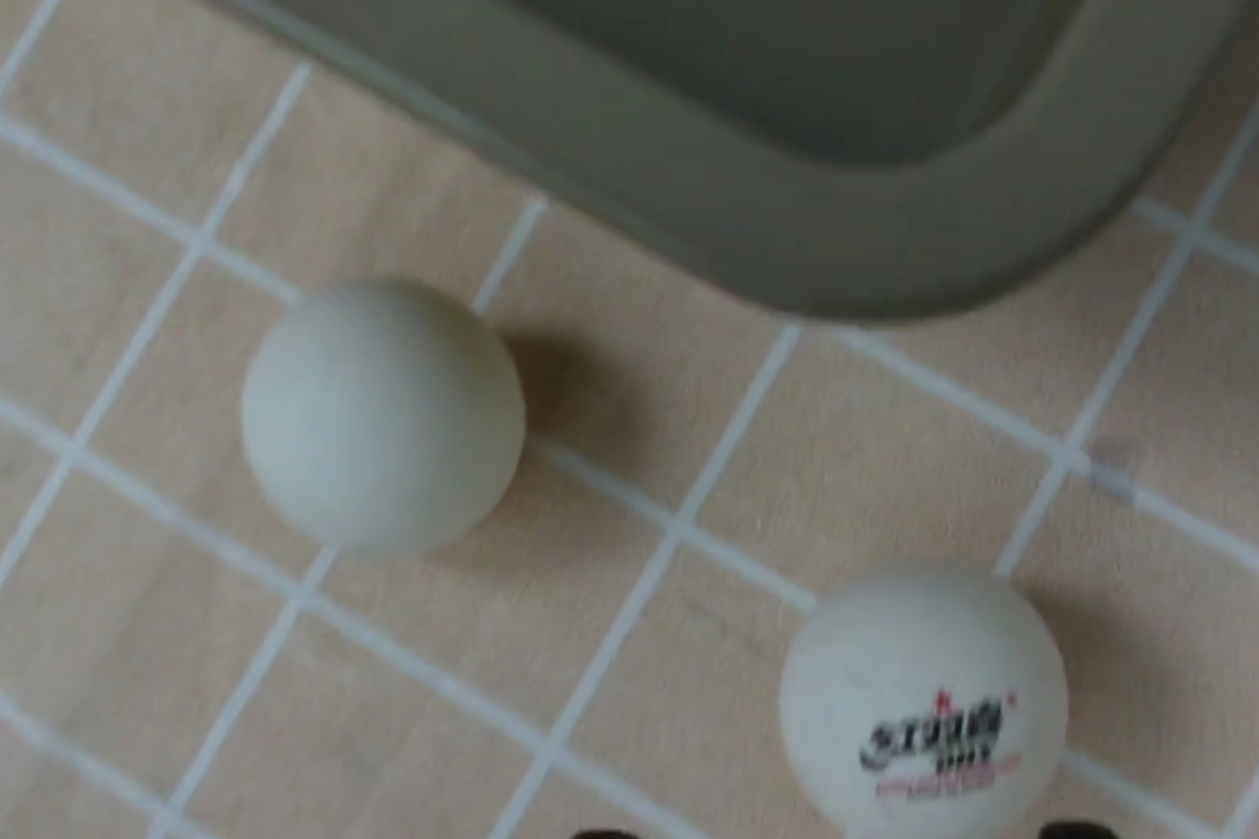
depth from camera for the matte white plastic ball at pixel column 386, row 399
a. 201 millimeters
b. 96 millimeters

a.

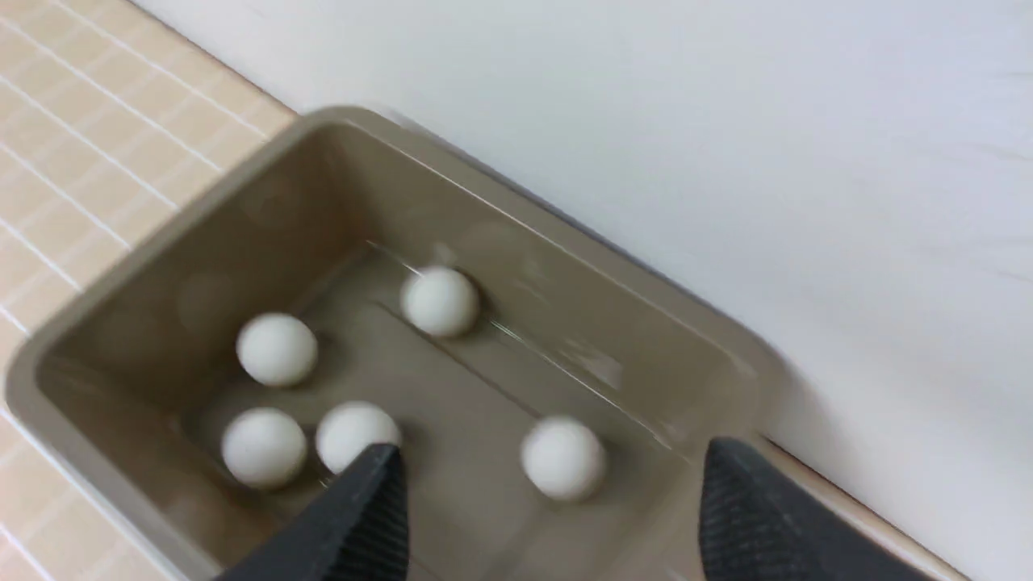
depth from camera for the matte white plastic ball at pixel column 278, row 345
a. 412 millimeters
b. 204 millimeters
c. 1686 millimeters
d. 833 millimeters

a.

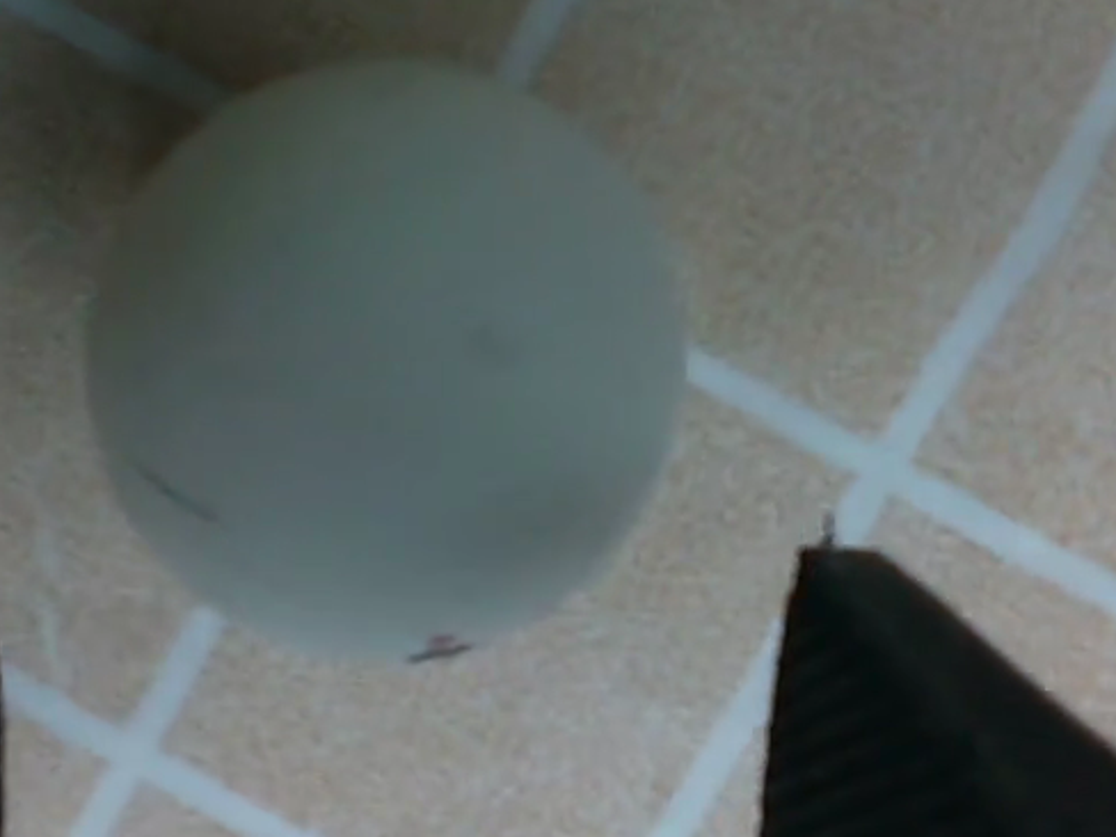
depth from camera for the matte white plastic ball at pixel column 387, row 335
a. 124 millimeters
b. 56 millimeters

a.

